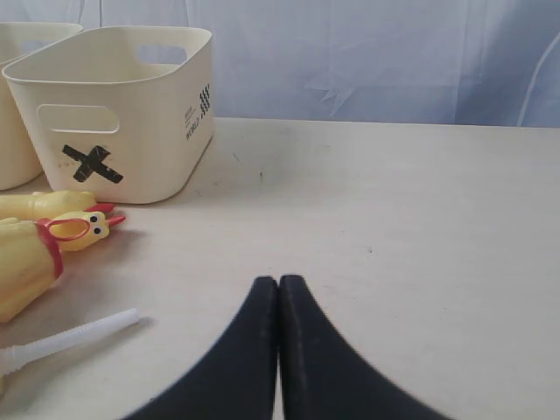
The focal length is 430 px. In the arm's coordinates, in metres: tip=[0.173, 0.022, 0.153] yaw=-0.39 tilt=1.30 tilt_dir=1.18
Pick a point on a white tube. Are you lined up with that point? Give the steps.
White tube: pixel (74, 336)
Going straight down, the gripper lands: below the image
Gap right in the image ≈ -0.147 m
Gap up in the image ≈ 0.120 m
Image right, in the arm's axes = (cos(yaw), sin(yaw)) = (cos(-0.39), sin(-0.39)) = (0.925, -0.380)
Image up, in the arm's axes = (-sin(yaw), cos(yaw)) = (0.380, 0.925)
Move = gap right × image right + gap up × image up = -0.147 × (0.925, -0.380) + 0.120 × (0.380, 0.925) = (-0.090, 0.167) m
Target = tip + move = (0.173, 0.022) + (-0.090, 0.167) = (0.083, 0.189) m
Distance to move = √((-0.090)² + 0.167²) = 0.190 m
Lined up (within 0.02 m)? 0.190 ≥ 0.02, so no
